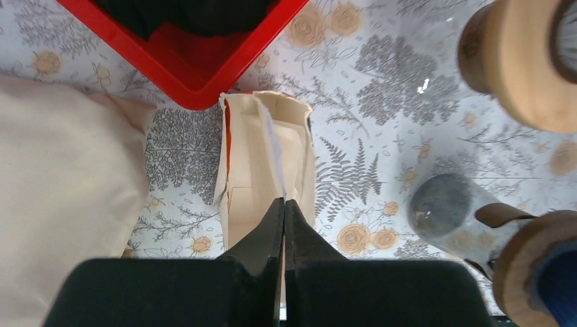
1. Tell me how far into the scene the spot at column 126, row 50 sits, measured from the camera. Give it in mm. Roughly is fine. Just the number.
193
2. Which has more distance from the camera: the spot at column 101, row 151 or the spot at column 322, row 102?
spot at column 322, row 102
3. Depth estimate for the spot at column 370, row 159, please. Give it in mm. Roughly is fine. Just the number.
325
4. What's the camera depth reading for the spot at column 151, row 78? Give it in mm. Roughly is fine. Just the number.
199
